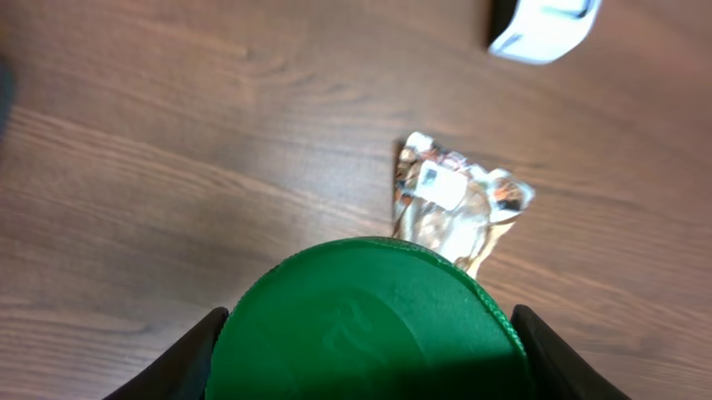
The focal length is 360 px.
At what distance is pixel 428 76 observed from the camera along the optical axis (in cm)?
41.0

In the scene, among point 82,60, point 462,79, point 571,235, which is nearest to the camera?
point 82,60

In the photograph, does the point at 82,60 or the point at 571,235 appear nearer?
the point at 82,60

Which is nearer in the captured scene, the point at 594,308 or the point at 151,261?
the point at 151,261

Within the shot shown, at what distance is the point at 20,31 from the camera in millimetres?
311

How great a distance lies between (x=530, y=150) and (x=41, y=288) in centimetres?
53.0

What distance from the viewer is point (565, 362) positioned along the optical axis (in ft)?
0.21

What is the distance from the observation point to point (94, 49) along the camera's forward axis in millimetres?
325

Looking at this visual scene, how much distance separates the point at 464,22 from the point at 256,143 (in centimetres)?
27.9

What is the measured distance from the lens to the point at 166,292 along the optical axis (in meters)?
0.34

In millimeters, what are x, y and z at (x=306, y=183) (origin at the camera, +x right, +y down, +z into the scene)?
(-53, -18, 376)

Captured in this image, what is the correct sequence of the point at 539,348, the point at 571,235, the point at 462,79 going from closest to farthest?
the point at 539,348 → the point at 462,79 → the point at 571,235

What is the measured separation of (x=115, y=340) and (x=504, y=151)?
1.502 ft

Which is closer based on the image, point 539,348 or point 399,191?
point 539,348

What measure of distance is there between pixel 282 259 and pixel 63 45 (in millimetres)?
277

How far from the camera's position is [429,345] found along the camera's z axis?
0.07 metres

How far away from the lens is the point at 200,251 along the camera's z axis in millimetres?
351

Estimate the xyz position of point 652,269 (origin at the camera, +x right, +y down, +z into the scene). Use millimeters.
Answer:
(413, 95, 501)

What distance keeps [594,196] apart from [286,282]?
0.52 meters

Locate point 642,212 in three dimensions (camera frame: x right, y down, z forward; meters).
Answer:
(0.394, 0.016, 0.496)

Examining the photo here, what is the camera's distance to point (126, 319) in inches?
13.18

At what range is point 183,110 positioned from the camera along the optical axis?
34.5 cm

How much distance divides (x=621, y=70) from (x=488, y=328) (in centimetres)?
56.3
